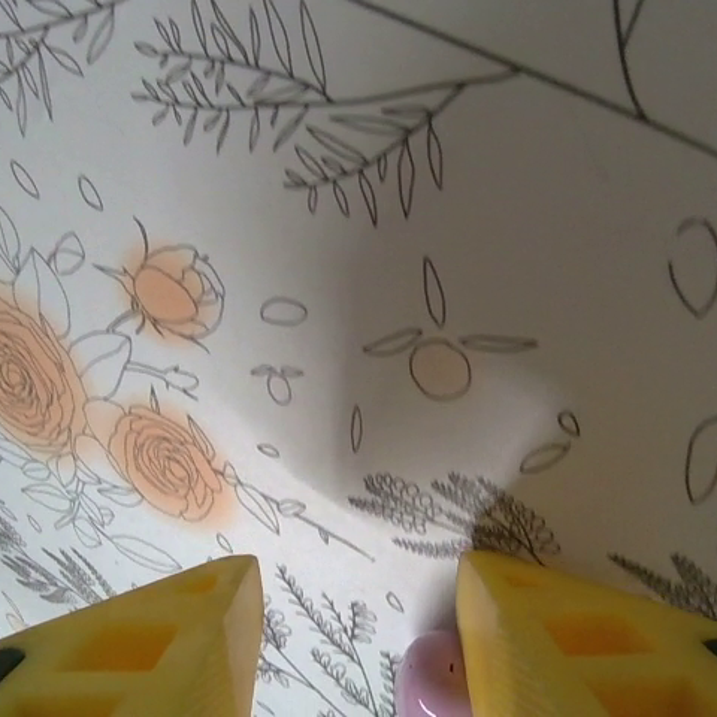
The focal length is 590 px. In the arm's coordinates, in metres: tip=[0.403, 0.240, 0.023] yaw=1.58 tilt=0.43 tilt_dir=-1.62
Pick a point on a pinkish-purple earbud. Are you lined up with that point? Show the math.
Pinkish-purple earbud: pixel (426, 677)
Where the gripper would land: (382, 542)
Error right in the image ≈ 0.011 m
Error up in the image ≈ -0.021 m
Image right, in the arm's axes = (cos(yaw), sin(yaw)) = (cos(1.58), sin(1.58)) = (-0.009, 1.000)
Image up, in the arm's axes = (-sin(yaw), cos(yaw)) = (-1.000, -0.009)
Move = error right × image right + error up × image up = 0.011 × (-0.009, 1.000) + (-0.021) × (-1.000, -0.009) = (0.021, 0.011) m
Goal = tip + move = (0.403, 0.240) + (0.021, 0.011) = (0.424, 0.251) m
Distance to move = √(0.021² + 0.011²) = 0.024 m
Lined up (within 0.02 m)? 0.024 ≥ 0.02, so no
